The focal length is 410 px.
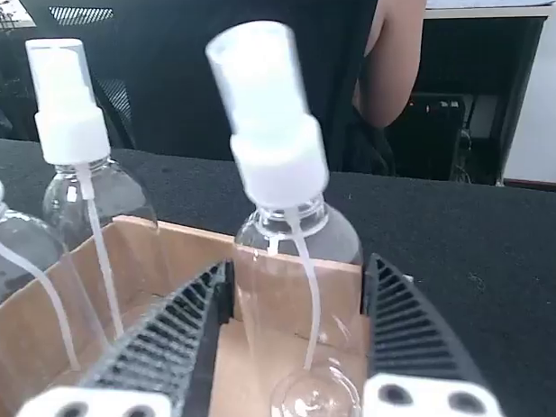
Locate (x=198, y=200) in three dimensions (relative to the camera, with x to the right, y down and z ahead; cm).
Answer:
(-6.6, -0.7, 34.0)

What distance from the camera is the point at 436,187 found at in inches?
12.77

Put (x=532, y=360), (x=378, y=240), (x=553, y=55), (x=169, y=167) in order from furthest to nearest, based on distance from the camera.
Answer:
(x=553, y=55)
(x=169, y=167)
(x=378, y=240)
(x=532, y=360)

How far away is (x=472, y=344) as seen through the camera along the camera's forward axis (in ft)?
0.683

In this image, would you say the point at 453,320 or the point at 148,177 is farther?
the point at 148,177

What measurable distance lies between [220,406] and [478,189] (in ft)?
0.812

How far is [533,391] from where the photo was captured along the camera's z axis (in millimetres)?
186

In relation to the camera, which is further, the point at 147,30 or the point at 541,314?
the point at 147,30

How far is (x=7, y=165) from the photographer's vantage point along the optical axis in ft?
1.417

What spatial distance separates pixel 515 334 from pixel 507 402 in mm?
41

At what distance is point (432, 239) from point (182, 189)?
208 mm

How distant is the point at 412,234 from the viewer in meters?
0.281

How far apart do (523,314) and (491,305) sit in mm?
16

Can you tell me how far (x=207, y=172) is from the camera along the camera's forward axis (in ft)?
1.227

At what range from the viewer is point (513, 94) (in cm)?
119.7

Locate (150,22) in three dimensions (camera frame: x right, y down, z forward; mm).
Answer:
(-158, -231, 507)

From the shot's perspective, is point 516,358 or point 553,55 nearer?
point 516,358

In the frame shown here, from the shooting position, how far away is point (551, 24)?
109.1 cm

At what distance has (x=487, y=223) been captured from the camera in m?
0.284

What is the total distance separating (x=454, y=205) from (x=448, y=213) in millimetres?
11

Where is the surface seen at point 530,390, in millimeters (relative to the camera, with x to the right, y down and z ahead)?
(117, 85, 186)

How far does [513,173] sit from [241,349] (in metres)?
1.412

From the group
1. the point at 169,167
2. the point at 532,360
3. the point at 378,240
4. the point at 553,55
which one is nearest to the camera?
the point at 532,360
